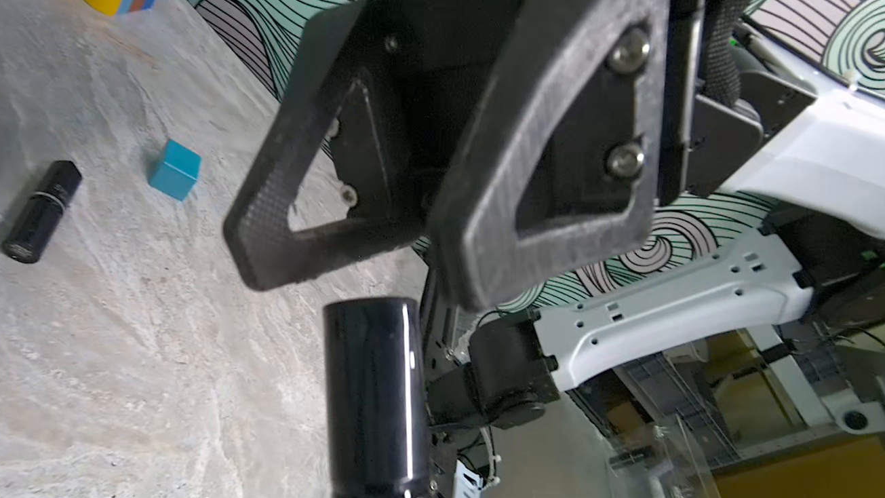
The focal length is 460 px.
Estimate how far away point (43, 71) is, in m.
0.364
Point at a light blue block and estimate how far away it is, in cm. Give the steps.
Pixel: (176, 172)
Endpoints: (166, 193), (188, 149)
Size in the image = sqrt((188 - 166)^2 + (193 - 149)^2) = 49 px
Actual size ≈ 4.0 cm
Distance from the camera = focal length * actual size / size in the image = 460 * 4.0 / 49 = 37.6 cm
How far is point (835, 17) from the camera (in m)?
0.511
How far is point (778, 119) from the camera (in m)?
0.208
